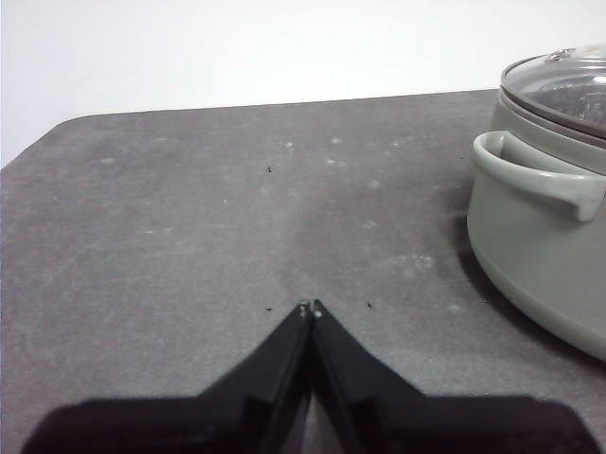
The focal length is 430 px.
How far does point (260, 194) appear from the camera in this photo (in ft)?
1.530

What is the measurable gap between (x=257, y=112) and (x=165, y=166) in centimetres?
23.8

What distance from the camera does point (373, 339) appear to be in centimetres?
28.4

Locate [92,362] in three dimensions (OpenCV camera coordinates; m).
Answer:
(-0.140, 0.087, 0.277)

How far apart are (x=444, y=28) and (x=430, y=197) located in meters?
0.423

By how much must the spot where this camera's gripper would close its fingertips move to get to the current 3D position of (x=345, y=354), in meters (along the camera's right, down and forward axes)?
(0.008, 0.001, -0.038)

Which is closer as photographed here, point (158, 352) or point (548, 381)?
point (548, 381)

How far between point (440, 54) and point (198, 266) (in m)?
0.601

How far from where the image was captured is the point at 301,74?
2.437 feet

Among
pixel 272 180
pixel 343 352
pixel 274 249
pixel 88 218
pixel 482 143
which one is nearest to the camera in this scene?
pixel 343 352

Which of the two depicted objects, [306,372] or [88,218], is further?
[88,218]

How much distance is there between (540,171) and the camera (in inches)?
8.12

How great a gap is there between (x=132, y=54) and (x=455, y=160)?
0.537 meters

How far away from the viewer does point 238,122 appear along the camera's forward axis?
0.679m

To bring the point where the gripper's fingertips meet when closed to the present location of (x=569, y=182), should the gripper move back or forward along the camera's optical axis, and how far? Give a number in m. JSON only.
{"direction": "forward", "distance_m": 0.070}

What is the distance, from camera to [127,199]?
18.43 inches

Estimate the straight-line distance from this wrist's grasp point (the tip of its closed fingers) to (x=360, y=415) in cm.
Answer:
6.9

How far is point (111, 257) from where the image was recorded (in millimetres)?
375

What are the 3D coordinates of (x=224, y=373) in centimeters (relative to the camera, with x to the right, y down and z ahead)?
(-5.3, 9.0, 26.6)

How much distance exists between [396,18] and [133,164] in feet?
1.566

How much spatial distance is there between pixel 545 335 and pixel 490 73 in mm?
623

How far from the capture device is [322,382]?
98 mm

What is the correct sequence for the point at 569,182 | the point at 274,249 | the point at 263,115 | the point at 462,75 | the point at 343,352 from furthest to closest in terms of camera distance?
the point at 462,75 → the point at 263,115 → the point at 274,249 → the point at 569,182 → the point at 343,352

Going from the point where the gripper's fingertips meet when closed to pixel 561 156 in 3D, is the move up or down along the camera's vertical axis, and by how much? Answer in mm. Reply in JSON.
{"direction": "up", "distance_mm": 63}

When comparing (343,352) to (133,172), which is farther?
(133,172)

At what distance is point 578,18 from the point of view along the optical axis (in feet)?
2.389

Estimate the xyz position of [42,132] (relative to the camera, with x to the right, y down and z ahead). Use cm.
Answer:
(-46.6, -16.5, 75.1)
